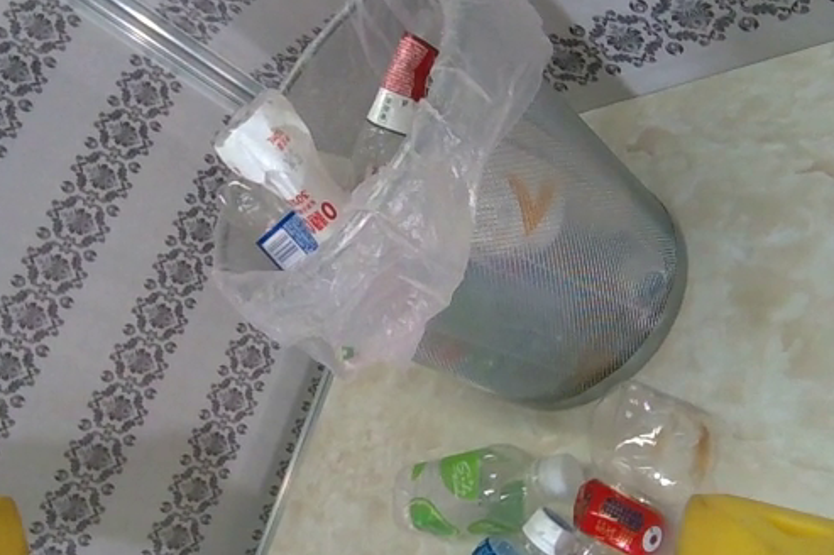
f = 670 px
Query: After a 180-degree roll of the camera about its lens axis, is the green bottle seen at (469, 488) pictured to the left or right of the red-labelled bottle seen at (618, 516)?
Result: Right.
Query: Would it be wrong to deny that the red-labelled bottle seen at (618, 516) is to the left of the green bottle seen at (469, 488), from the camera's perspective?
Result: No.
